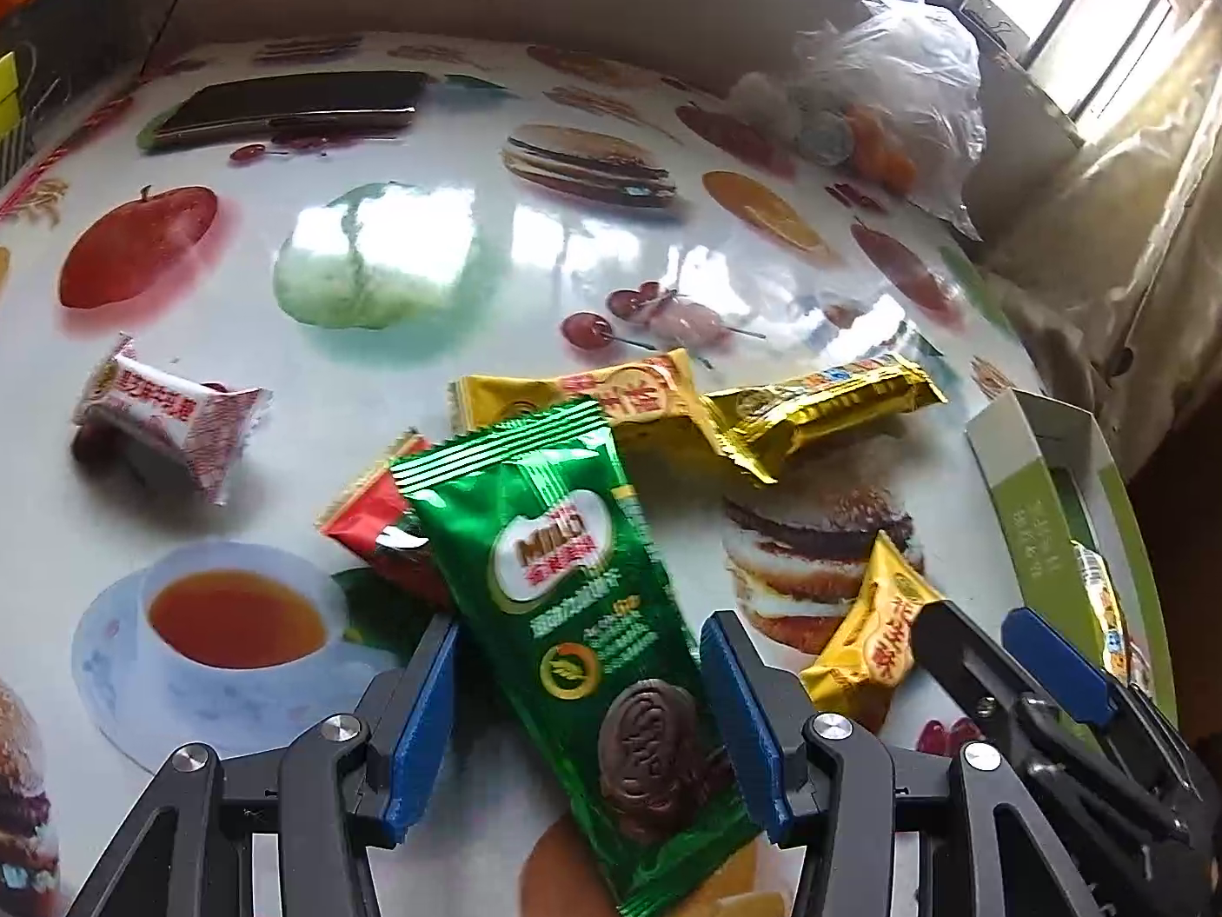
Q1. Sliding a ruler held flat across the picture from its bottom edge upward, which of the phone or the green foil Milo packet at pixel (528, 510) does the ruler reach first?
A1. the green foil Milo packet

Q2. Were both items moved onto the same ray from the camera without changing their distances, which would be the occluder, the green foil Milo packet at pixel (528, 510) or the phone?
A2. the green foil Milo packet

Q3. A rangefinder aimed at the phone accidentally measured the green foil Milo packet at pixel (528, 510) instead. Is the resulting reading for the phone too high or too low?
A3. too low

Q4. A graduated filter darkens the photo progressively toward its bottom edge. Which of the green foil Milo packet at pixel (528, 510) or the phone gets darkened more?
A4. the green foil Milo packet

